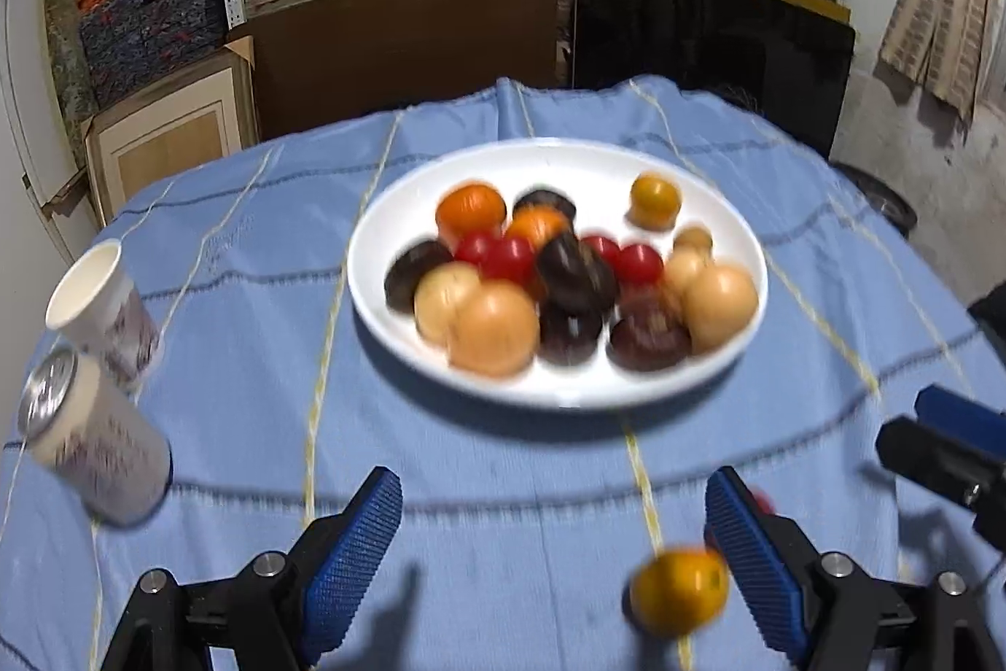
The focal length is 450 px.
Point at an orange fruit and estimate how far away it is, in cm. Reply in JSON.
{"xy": [476, 206], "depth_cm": 26.3}
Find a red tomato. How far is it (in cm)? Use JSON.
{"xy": [512, 256], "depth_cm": 21.1}
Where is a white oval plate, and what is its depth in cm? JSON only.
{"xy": [593, 173], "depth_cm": 34.4}
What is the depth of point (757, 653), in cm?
14.8
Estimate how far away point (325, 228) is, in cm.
31.7
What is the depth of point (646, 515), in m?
0.190
